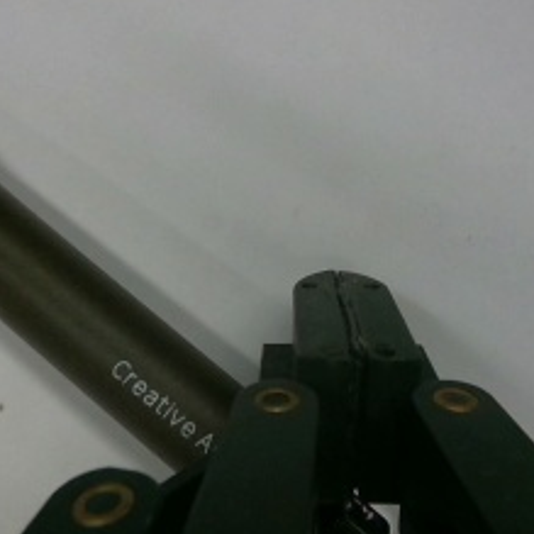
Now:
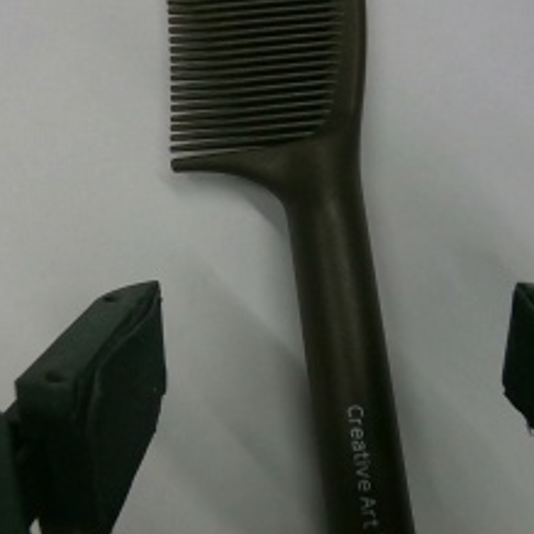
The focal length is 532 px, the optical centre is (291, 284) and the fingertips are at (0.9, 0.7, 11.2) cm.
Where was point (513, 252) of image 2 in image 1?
[240, 206]
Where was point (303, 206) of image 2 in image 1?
out of view
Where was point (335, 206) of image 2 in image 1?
out of view
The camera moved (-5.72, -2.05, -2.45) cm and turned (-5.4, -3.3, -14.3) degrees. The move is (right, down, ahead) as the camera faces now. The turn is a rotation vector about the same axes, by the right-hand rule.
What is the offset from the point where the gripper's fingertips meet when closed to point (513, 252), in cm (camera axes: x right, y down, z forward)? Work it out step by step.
In image 1: (240, 206)
Lens distortion: small
With the camera's turn undone = (240, 206) rotated by (5.4, 3.3, 14.3) degrees = (297, 148)
Disparity in x = 297 - 513 = -216 px
Pixels from centre = 297 - 291 = 6 px
Depth = (focal length × move right - pixels from centre × move ahead) / disparity = (532 × (-5.72) - 6 × (-2.45)) / (-216) = (-3043.04 - (-14.7)) / (-216) = -3028.34 / (-216) = 14.0 cm
Right of the camera = (x - centre x) × depth / focal length = (513 - 291) × 14.0 / 532 = 5.8 cm
Down from the camera = (y - centre y) × depth / focal length = (252 - 284) × 14.0 / 532 = -0.8 cm
Offset = (right, down, depth) - fingertips = (5.8, -0.8, 14.0) - (0.9, 0.7, 11.2) = (4.9, -1.5, 2.8) cm
Would the fingertips close on that exact spot? no
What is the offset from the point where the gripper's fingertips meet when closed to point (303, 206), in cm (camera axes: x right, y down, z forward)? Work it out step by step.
In image 1: out of view, so can't triangulate
Depth by eye ≈ 12.1 cm
Right of the camera = (x - centre x) × depth / focal length = (303 - 291) × 12.1 / 532 = 0.3 cm
Down from the camera = (y - centre y) × depth / focal length = (206 - 284) × 12.1 / 532 = -1.8 cm
Offset = (right, down, depth) - fingertips = (0.3, -1.8, 12.1) - (0.9, 0.7, 11.2) = (-0.6, -2.5, 0.9) cm
Would the fingertips close on that exact spot? no
